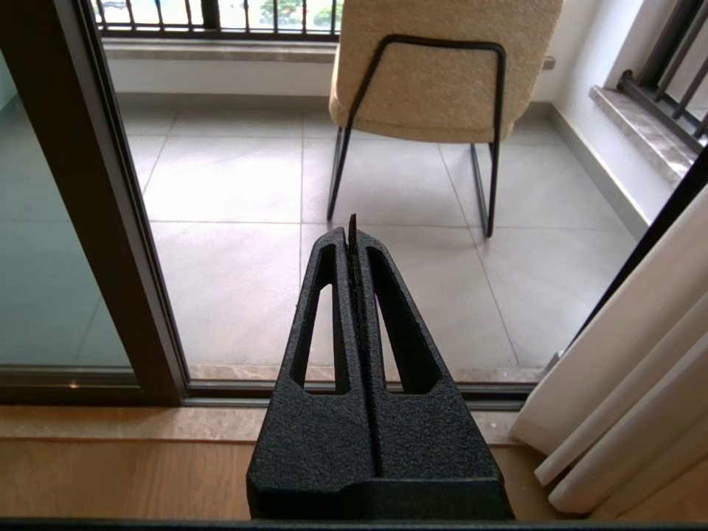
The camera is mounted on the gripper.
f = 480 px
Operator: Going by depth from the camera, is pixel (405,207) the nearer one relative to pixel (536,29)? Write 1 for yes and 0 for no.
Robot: 0
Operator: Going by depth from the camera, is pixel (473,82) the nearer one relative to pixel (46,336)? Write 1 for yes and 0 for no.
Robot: 0
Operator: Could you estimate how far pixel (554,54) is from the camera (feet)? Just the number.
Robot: 7.3
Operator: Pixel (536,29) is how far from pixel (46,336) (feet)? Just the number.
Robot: 4.5
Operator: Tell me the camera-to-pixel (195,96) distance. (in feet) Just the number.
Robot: 7.4
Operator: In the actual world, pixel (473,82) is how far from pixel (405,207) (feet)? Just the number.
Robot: 1.9
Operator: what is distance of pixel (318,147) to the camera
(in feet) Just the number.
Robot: 7.1
